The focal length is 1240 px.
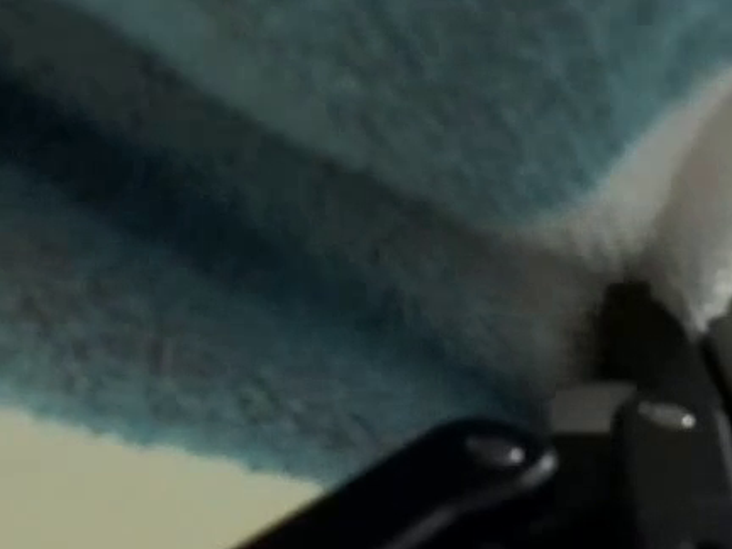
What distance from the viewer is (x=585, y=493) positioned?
4.76 inches

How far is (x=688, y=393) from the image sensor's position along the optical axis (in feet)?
0.435

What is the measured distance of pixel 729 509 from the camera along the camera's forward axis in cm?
10.2

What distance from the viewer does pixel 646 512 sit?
4.02 inches

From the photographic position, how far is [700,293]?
15.0 centimetres

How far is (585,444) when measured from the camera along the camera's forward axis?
0.421 feet

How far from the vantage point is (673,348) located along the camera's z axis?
0.472 ft
